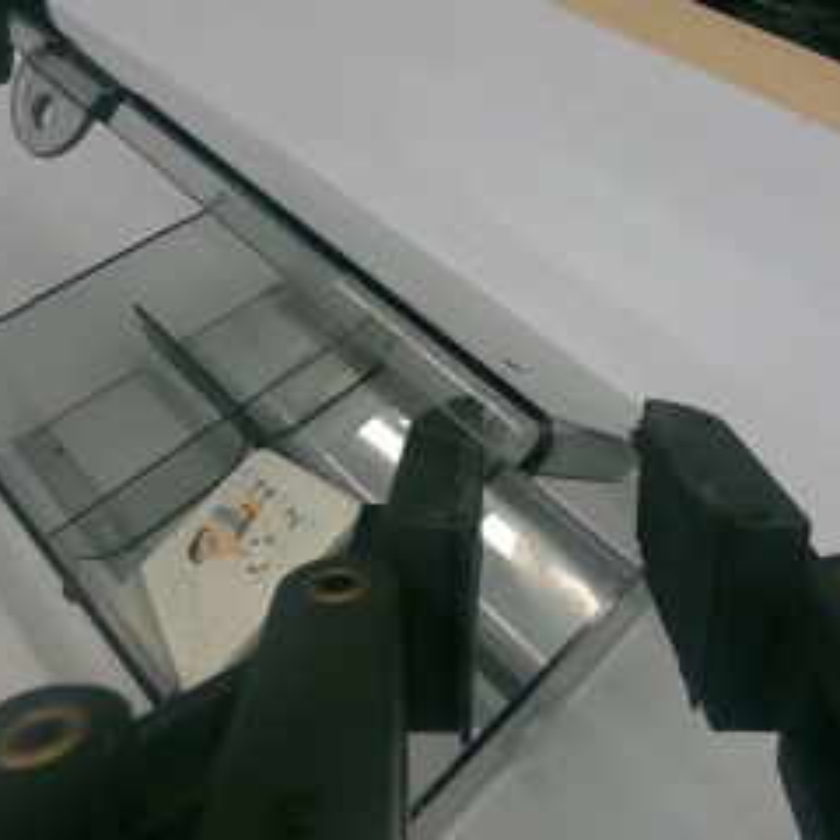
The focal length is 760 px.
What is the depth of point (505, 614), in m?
0.215
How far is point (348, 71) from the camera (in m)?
0.378
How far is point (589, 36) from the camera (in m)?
0.401
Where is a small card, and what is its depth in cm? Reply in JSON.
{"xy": [271, 519], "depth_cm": 19.3}
